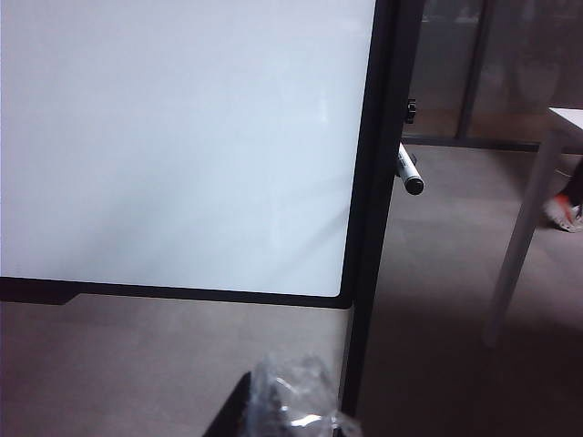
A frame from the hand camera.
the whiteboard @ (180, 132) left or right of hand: Left
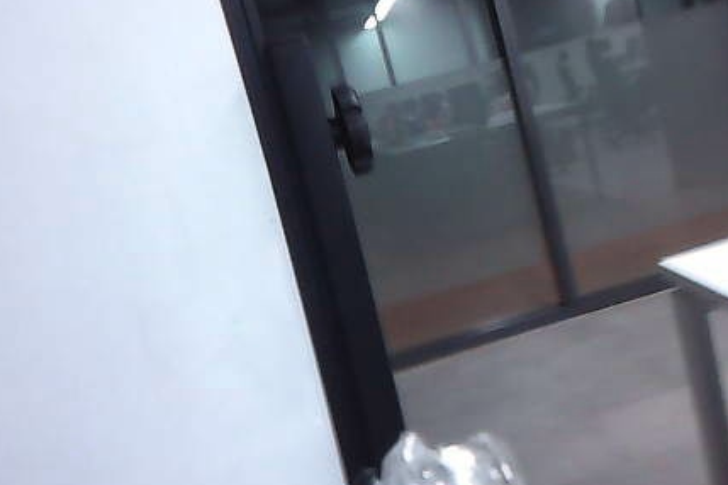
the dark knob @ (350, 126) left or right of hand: Left
